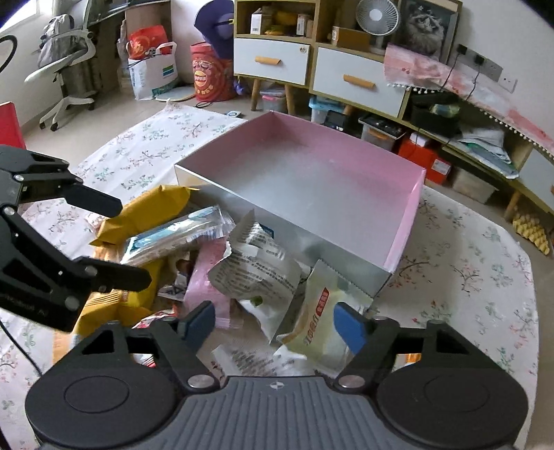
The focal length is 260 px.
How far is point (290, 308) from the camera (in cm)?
19.0
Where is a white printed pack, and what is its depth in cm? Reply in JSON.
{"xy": [256, 273], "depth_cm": 17.4}
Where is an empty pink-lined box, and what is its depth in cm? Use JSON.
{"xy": [312, 180], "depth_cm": 32.6}
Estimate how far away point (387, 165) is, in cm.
32.1
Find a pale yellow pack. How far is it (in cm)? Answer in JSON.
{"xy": [319, 322], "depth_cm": 19.2}
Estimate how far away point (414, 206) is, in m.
0.248
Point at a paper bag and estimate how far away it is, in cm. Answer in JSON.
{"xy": [154, 74], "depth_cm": 119.7}
